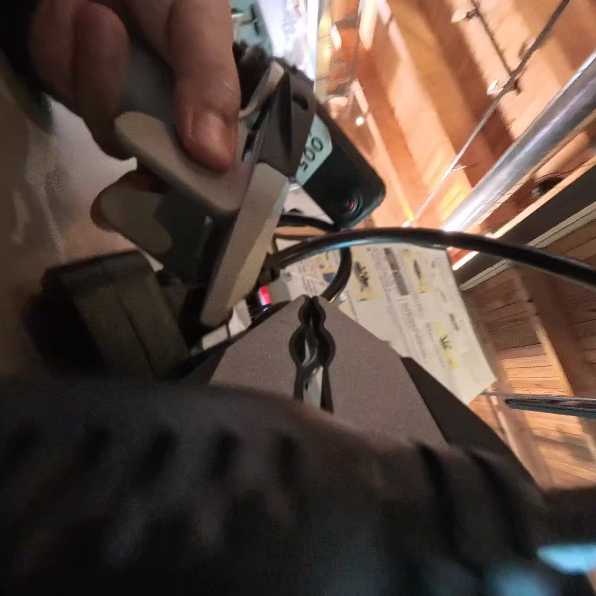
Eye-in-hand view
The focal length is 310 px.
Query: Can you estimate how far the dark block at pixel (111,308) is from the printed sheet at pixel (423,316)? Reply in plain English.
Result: About 473mm.
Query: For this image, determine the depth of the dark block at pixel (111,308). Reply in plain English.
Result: Estimated at 88mm.
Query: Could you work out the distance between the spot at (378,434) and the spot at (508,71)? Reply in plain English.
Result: Best guess: 3949mm.
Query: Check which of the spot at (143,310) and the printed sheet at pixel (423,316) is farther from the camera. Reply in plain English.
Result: Farther: the printed sheet at pixel (423,316)
